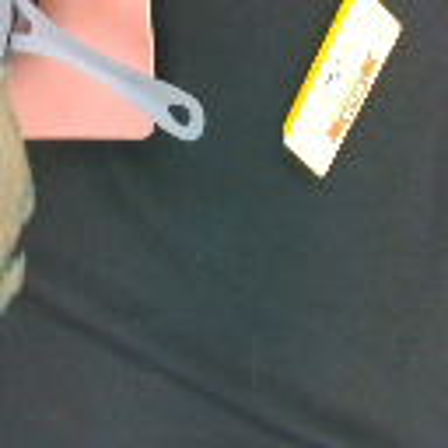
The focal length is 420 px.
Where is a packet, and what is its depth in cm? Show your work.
Pixel: (341, 85)
Edges: (314, 71), (367, 99)
Apparent size = √((367 - 314)² + (99 - 71)²) = 60 px
Actual size ≈ 3.7 cm
Distance = focal length · actual size / apparent size = 420 · 3.7 / 60 = 25.9 cm
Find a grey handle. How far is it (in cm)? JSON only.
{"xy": [124, 89], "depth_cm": 20.5}
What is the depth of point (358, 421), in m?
0.370
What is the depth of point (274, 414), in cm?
36.5
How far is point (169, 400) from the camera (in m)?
0.359
